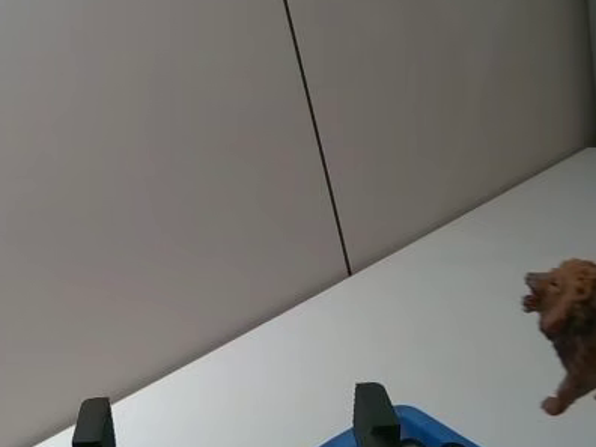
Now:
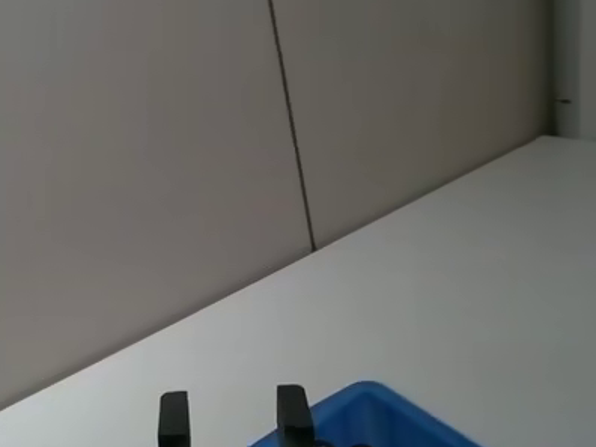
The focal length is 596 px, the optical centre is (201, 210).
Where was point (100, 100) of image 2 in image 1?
[125, 130]
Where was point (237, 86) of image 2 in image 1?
[262, 111]
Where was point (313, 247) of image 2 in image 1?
[349, 271]
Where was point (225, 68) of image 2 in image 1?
[249, 93]
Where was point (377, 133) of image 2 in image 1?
[410, 152]
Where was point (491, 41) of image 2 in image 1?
[526, 53]
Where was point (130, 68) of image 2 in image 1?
[154, 98]
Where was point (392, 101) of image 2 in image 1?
[424, 119]
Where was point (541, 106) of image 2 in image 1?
[585, 117]
